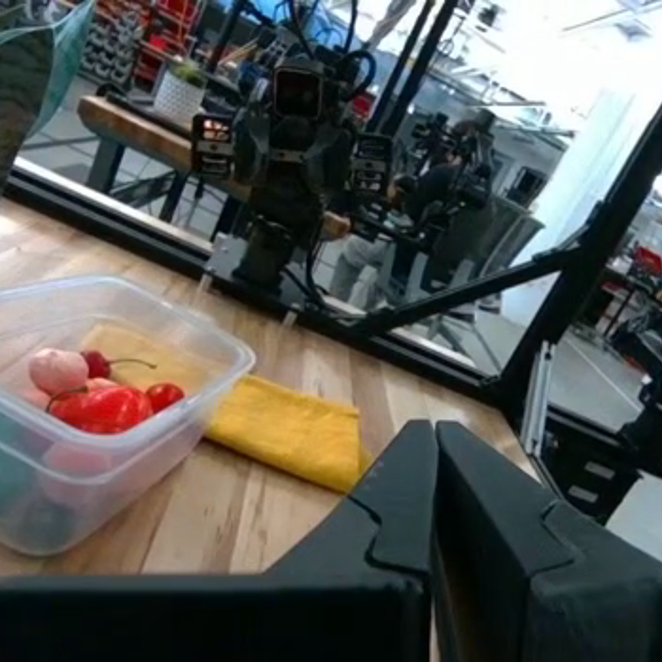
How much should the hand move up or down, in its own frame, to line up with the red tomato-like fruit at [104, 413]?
down by 9.0 centimeters
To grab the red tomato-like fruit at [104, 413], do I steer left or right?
left
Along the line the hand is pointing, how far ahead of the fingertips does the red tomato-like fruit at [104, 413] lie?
19.9 centimeters
